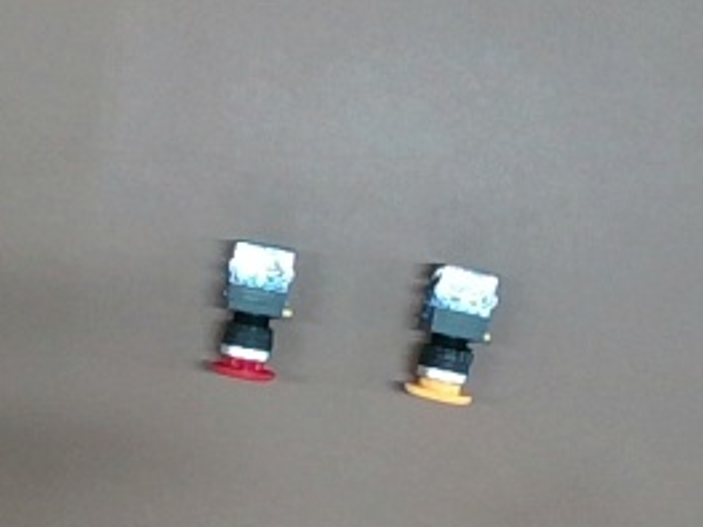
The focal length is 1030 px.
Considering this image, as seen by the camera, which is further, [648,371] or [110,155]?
[648,371]

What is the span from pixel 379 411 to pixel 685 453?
0.623 ft

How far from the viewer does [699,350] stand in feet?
2.10

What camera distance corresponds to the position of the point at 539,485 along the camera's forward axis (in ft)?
2.08

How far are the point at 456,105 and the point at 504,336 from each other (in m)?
0.14

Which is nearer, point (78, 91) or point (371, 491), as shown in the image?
point (78, 91)

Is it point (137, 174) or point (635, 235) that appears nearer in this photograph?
point (137, 174)

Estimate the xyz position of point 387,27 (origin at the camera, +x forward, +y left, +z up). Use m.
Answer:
(0.601, -0.019, 0.133)

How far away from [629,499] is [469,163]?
22.7 centimetres

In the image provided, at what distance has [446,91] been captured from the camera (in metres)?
0.61

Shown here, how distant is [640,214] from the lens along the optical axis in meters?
0.63

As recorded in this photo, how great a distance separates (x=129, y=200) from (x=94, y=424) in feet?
0.44

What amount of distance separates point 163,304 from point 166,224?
47mm

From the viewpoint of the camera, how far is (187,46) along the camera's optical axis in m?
0.59

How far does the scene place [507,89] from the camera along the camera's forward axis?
613 mm

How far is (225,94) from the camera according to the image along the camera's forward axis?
592mm

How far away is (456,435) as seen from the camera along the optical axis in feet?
2.05

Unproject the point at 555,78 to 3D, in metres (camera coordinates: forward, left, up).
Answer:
(0.616, -0.115, 0.105)

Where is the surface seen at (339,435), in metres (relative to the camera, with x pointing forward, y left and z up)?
(0.614, 0.008, -0.103)

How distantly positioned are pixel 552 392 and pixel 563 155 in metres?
0.14

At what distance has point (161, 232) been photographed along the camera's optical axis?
592mm
